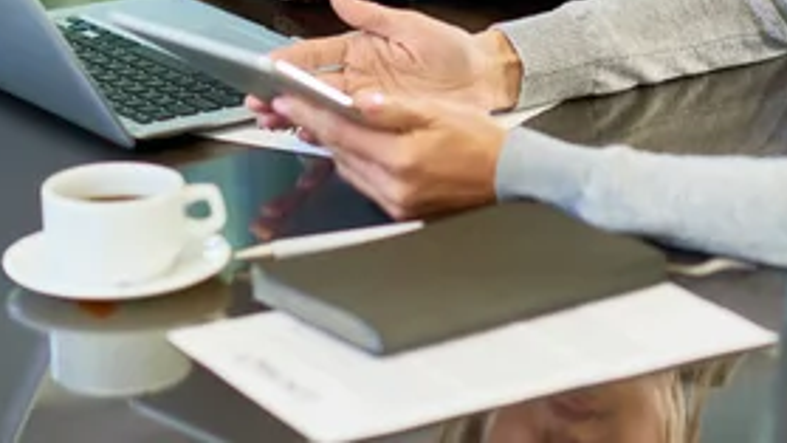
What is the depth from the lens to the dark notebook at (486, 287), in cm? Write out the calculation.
Opposite edges: (300, 321), (642, 239)
True size across the view ~ 20.2 cm
Size in the image = sqrt((642 - 300)**2 + (321 - 239)**2) = 352 px
Focal length ~ 3670 px
Depth = focal length * true size / size in the image = 3670 * 20.2 / 352 = 210.6 cm
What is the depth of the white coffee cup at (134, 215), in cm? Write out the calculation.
Opposite edges: (42, 222), (225, 222)
True size across the view ~ 10.6 cm
Size in the image = 225 - 42 = 183 px
Depth = focal length * true size / size in the image = 3670 * 10.6 / 183 = 212.6 cm
